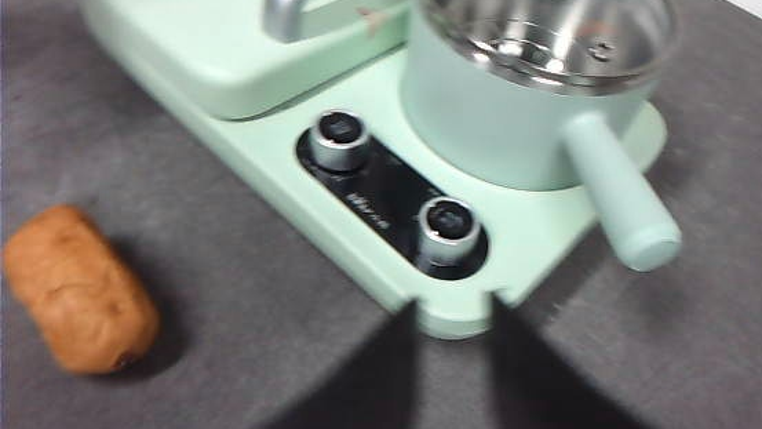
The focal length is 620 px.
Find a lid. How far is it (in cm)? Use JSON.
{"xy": [540, 3], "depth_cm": 35.5}
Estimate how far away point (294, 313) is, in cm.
34.9
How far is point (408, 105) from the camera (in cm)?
38.8
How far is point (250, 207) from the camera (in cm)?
39.1
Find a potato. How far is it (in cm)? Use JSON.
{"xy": [93, 312], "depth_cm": 28.6}
